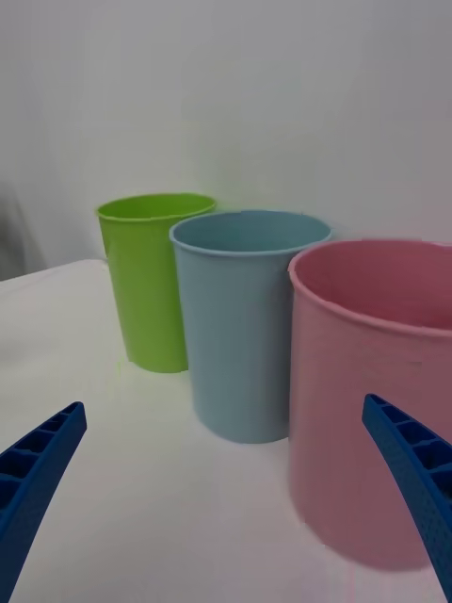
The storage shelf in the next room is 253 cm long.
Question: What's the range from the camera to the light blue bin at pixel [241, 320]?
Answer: About 33.6 centimetres from the camera.

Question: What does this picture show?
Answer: It shows a green, a light blue and a pink bin lined up on a white surface, with blue gripper fingers at the edges.

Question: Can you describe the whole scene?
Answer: Three round, open-topped bins stand in a row on a white surface in front of a plain, pale wall. The green one is farthest away, the grayish-blue one is in the middle, and the pink one is nearest and partly cut off at the right. Two dark blue gripper fingers reach in from the lower left and right edges.

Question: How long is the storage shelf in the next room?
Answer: The storage shelf is 253 cm long.

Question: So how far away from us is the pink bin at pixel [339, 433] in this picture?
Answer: I'd estimate 25.3 centimetres.

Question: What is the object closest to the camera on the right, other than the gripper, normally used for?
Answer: It is normally used for holding trash or other small items.

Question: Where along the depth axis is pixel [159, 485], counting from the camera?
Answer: Roughly 36.4 centimetres from the viewpoint.

